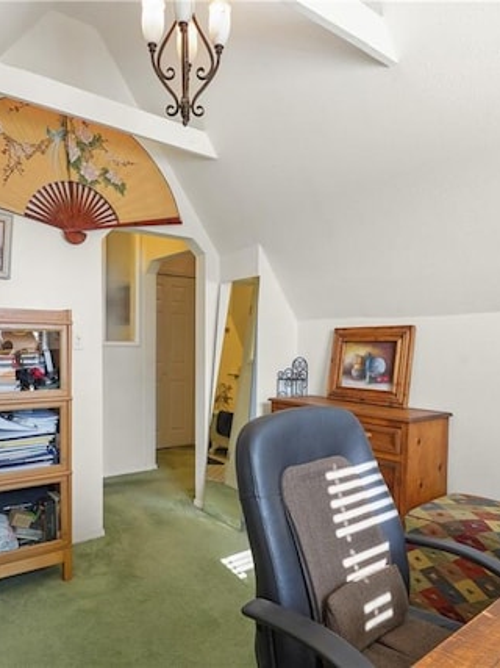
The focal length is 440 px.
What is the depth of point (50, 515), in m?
2.418
